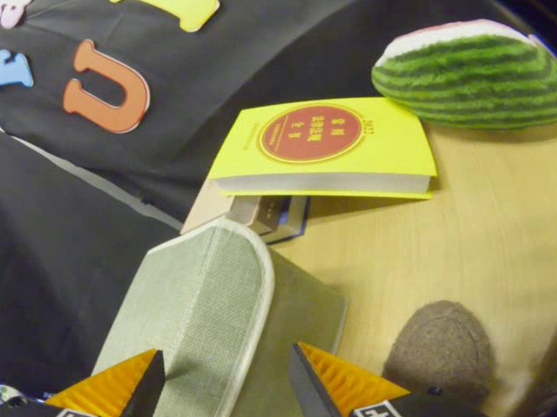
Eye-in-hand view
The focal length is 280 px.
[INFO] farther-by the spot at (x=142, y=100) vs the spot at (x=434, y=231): 37 centimetres
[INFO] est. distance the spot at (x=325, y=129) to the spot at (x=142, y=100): 54 centimetres
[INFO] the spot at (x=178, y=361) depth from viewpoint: 13 centimetres
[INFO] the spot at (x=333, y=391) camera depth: 8 centimetres
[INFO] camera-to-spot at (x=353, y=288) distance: 28 centimetres
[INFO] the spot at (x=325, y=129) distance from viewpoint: 34 centimetres
